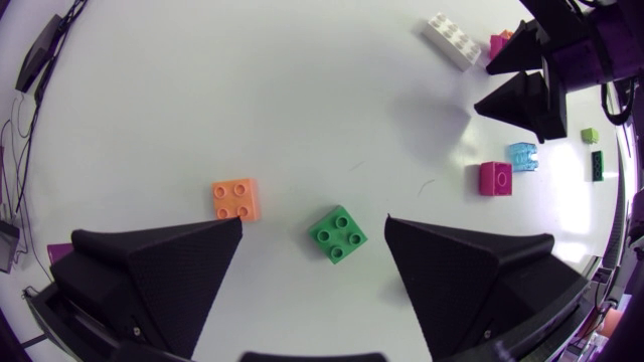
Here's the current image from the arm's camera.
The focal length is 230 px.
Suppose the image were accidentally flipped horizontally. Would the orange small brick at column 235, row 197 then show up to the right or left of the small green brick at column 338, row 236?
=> right
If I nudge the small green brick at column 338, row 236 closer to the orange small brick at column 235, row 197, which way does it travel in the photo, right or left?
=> left
